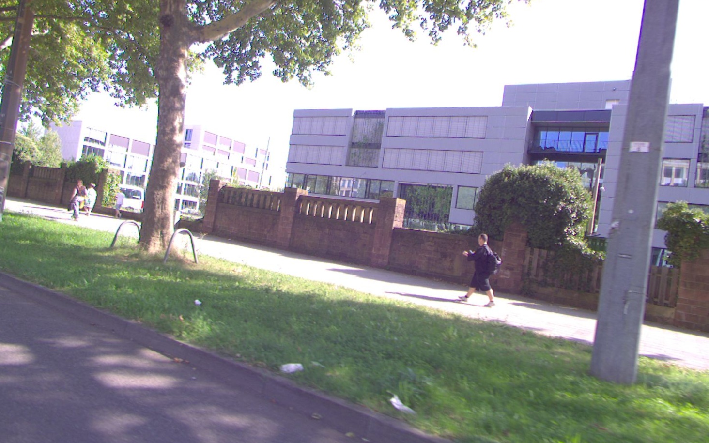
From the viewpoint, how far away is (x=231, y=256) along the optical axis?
14678 mm

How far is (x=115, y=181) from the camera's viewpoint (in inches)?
1098

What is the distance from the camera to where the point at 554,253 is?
550 inches

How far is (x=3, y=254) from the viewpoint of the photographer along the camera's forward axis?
791 cm

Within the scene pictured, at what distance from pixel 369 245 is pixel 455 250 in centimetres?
335

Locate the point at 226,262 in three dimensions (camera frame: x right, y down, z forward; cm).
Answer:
(-319, 98, 1209)

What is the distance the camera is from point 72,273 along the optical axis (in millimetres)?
7084

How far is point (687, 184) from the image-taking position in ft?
133

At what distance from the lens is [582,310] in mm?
13113

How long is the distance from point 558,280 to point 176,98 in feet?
36.9

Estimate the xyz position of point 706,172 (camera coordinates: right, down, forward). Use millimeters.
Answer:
(30274, -4050, 40057)

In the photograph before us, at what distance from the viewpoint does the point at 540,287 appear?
555 inches

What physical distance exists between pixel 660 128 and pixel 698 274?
8.60 metres

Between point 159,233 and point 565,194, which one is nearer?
point 159,233

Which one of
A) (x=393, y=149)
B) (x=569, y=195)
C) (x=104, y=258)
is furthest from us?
(x=393, y=149)

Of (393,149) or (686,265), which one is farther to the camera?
(393,149)

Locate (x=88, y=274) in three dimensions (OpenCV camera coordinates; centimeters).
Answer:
(-397, 76, 730)

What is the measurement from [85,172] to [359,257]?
19.9 m

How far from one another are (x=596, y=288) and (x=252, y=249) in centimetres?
1180

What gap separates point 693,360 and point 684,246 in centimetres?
537

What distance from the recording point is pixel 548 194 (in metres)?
14.0

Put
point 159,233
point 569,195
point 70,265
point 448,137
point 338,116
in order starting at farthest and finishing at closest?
point 338,116 > point 448,137 > point 569,195 > point 159,233 > point 70,265

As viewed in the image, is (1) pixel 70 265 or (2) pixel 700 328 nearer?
(1) pixel 70 265
